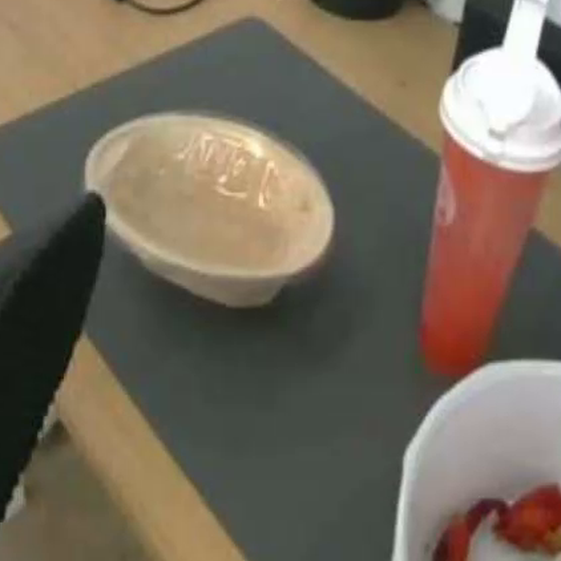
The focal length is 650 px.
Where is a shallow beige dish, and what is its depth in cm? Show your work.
Location: (214, 202)
Edge pixels: (96, 144), (320, 259)
Span in the image = √((320 − 96)² + (259 − 144)²) = 252 px
Physical span ≈ 21.2 cm
Depth = focal length × physical span ÷ span in the image = 650 × 21.2 ÷ 252 = 54.7 cm
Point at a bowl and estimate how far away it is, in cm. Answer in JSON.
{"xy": [525, 424], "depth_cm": 43.0}
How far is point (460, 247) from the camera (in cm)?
46.4
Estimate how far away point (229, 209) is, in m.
0.585
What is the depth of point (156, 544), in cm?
42.2
